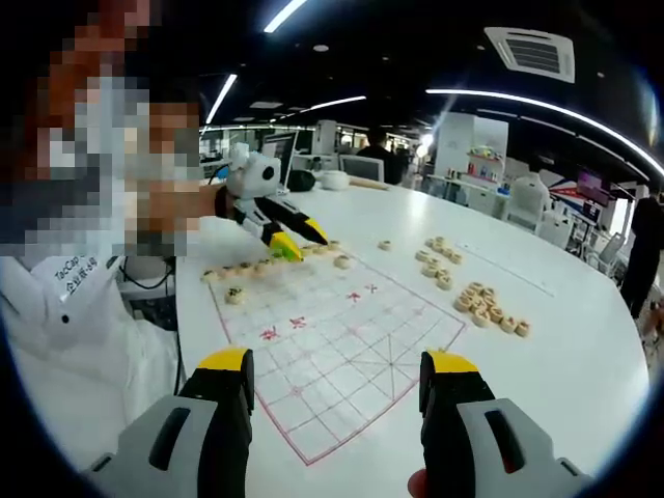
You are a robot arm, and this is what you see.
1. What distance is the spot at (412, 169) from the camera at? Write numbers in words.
Four hundred sixty-six centimetres
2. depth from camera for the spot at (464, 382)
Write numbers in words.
Seven centimetres
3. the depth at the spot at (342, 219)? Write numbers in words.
Sixty centimetres
